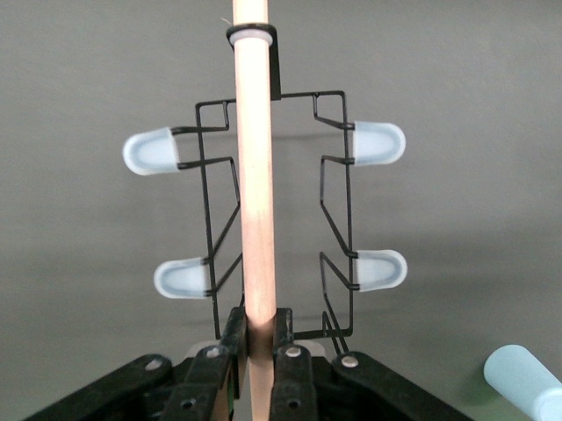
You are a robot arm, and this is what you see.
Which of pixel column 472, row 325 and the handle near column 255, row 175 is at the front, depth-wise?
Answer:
Out of pixel column 472, row 325 and the handle near column 255, row 175, closest to the camera is the handle near column 255, row 175.
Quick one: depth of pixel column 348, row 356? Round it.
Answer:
In this image, the depth of pixel column 348, row 356 is roughly 11cm.
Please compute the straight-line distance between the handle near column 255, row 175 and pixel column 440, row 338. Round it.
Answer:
Going straight from the handle near column 255, row 175 to pixel column 440, row 338 covers 46cm.
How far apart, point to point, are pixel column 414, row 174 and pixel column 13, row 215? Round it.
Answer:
The Euclidean distance from pixel column 414, row 174 to pixel column 13, row 215 measures 50cm.
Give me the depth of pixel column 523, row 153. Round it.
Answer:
Seen from the camera, pixel column 523, row 153 lies at a depth of 44cm.
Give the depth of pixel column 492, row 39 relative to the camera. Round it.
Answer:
Measured from the camera, pixel column 492, row 39 is 41cm away.
